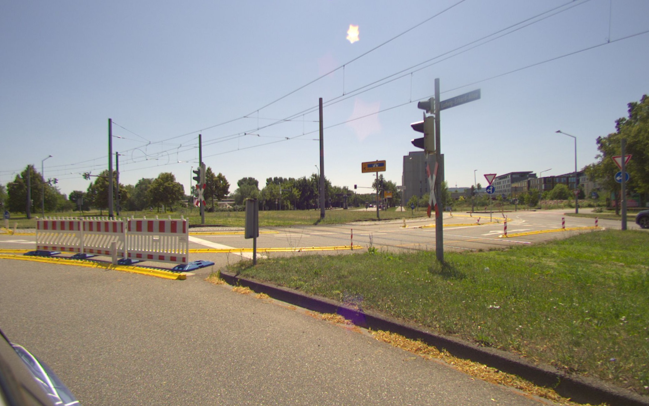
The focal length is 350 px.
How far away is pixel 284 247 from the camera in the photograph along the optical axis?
1066cm

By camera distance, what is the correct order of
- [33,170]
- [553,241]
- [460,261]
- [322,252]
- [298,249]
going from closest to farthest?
1. [460,261]
2. [322,252]
3. [298,249]
4. [553,241]
5. [33,170]

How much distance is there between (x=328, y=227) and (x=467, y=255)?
10878mm

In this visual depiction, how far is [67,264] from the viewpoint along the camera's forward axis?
8.18 meters

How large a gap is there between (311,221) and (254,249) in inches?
525

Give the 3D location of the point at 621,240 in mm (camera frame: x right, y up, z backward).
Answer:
(9506, -1170, -11290)

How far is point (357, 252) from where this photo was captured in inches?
380

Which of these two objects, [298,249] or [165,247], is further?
[165,247]

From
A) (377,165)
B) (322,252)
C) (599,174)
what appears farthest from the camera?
(599,174)

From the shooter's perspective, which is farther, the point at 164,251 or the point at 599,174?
the point at 599,174

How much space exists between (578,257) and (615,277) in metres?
2.42

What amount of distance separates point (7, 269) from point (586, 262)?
12.9 m

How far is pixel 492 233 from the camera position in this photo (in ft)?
50.0

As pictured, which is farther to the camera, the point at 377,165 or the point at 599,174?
the point at 599,174

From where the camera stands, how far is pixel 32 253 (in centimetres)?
977

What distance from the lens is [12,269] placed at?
7.63 metres

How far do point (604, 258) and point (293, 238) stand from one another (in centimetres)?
912

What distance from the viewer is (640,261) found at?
7.70 meters

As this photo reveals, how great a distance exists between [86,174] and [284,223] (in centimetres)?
3553

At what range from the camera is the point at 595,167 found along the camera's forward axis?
38834 mm

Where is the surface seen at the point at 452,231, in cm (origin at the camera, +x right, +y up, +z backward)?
(588, -129, -1606)

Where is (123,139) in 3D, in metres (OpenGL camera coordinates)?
(-17.66, 5.42, -29.99)

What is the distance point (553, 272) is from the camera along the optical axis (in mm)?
6730
